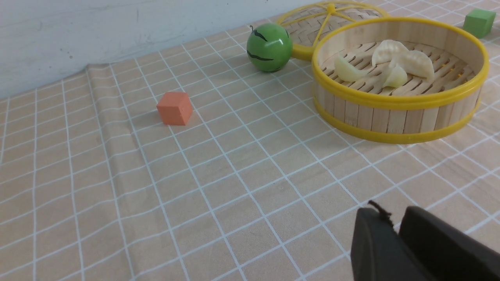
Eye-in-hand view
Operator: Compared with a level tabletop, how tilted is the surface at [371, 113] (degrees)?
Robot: 88°
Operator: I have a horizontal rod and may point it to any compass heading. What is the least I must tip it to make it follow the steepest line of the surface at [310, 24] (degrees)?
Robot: 12°
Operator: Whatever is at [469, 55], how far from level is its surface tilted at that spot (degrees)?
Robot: 82°
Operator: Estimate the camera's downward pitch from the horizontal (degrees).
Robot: 41°
